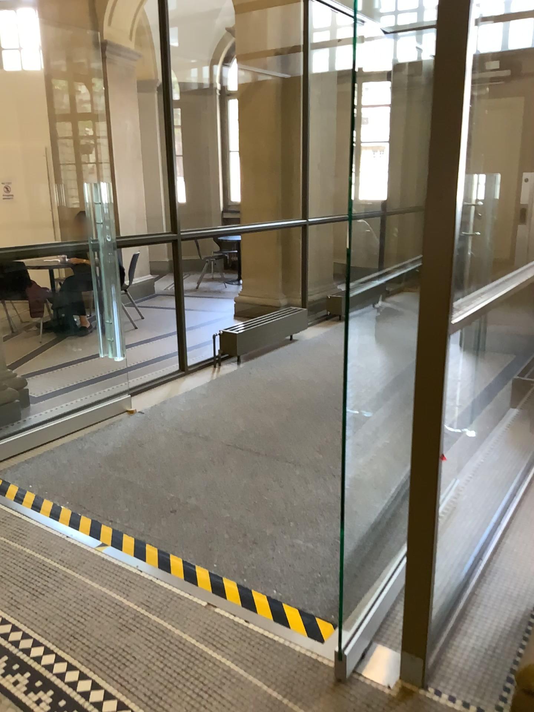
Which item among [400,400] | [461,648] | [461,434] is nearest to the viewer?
[461,648]

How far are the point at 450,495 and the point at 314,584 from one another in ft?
3.27

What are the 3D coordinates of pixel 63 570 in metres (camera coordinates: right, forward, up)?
(-0.84, 2.44, -0.89)

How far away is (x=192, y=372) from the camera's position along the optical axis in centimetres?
494

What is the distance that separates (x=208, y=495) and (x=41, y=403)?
1.86m

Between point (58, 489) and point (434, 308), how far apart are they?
2322mm

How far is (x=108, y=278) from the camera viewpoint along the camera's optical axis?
386 centimetres

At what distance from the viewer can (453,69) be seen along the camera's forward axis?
137 cm

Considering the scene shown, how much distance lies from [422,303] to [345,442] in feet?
5.34

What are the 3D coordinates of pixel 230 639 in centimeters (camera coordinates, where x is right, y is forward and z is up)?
(-13, 204, -98)

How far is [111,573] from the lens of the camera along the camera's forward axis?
241 cm

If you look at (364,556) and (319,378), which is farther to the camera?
(319,378)

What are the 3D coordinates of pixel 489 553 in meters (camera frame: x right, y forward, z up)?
(0.93, 2.49, -0.84)

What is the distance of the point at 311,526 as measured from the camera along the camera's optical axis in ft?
8.96

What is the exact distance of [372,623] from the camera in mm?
2070

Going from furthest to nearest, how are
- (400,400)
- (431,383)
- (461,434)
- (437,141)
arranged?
(400,400)
(461,434)
(431,383)
(437,141)

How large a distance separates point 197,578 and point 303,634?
1.68ft

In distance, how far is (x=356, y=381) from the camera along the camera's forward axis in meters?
4.72

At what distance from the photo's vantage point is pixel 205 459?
3.40 m

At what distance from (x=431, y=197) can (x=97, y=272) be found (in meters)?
2.83

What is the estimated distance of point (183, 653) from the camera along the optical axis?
6.51ft

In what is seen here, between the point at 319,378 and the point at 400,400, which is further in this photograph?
the point at 319,378

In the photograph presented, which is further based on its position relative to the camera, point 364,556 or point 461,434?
point 461,434
